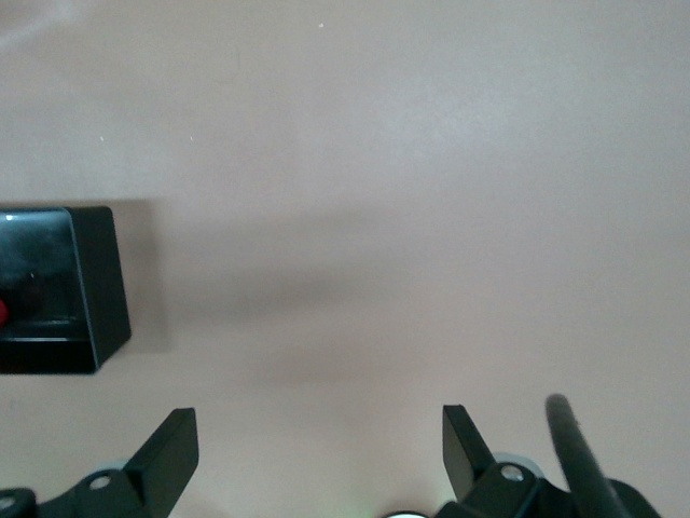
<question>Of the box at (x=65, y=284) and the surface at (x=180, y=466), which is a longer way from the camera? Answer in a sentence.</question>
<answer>The box at (x=65, y=284) is deeper.</answer>
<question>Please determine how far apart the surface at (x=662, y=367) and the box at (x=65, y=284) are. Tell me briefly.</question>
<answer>Around 93.6 cm.</answer>
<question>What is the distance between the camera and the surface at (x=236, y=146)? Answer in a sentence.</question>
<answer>It's roughly 60.7 cm from the lens.</answer>
